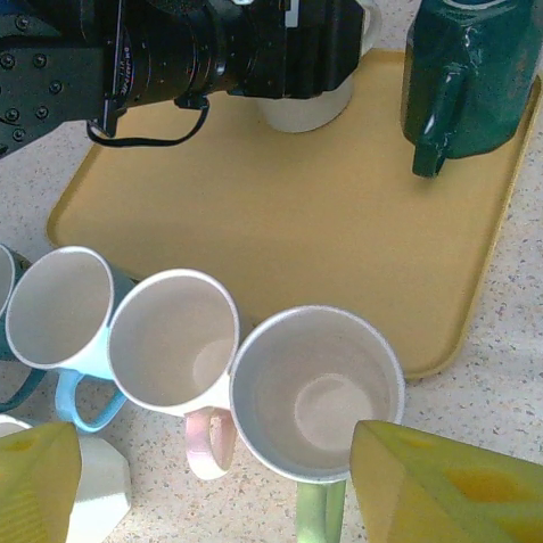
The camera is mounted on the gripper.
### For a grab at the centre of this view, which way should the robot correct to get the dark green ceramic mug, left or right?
right

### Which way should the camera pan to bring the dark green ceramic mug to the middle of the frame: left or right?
right

